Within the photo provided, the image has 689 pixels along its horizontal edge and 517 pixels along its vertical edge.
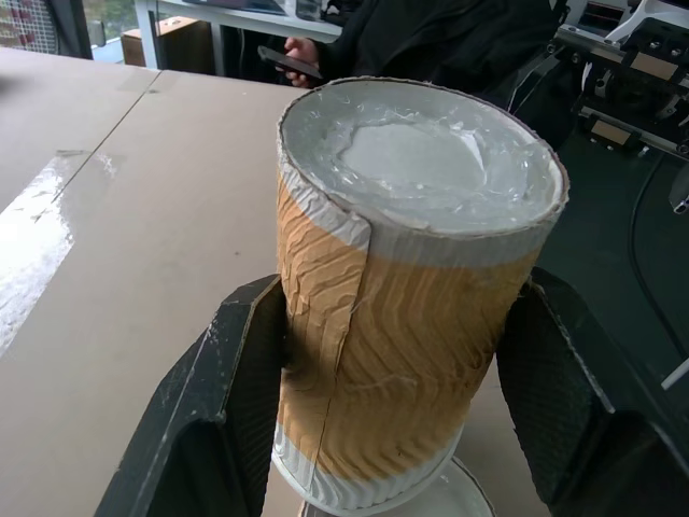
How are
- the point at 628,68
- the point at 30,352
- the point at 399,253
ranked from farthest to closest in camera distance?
the point at 30,352 > the point at 628,68 > the point at 399,253

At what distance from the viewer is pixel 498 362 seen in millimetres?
90

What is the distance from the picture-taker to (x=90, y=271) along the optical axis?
0.882 ft

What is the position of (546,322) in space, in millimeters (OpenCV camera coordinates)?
(35, 11, 72)

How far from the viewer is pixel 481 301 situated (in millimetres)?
69

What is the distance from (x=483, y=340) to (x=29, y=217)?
33.9cm

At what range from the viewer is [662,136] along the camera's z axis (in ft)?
0.619

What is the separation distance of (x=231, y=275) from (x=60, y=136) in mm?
255

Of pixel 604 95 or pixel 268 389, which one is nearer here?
pixel 268 389

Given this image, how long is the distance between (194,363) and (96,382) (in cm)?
18.2

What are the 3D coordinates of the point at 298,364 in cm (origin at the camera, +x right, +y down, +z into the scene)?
(-0.9, 2.1, 8.3)

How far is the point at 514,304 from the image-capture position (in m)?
0.085

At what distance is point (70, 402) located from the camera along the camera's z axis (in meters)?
0.199

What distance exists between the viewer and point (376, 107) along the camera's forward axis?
0.094 metres

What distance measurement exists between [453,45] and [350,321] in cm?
82.8

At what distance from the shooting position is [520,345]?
81mm

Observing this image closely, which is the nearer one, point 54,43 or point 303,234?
point 303,234

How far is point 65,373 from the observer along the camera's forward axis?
21.1 centimetres

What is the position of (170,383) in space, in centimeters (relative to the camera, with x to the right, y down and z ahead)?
(-2.6, 1.9, 6.4)

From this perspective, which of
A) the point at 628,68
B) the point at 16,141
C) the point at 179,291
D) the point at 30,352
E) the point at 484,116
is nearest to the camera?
the point at 484,116

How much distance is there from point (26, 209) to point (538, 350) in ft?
1.173

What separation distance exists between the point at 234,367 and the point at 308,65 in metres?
0.898

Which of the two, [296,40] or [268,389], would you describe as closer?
[268,389]
